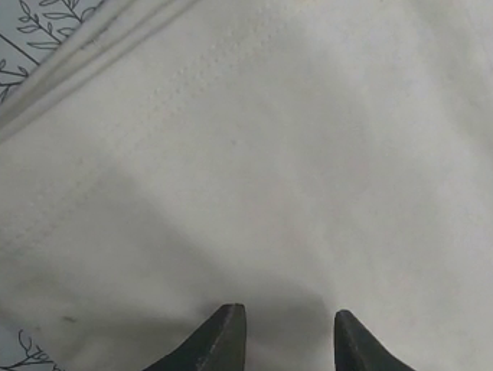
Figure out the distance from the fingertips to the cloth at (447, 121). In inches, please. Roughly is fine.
Approximately 3 in.
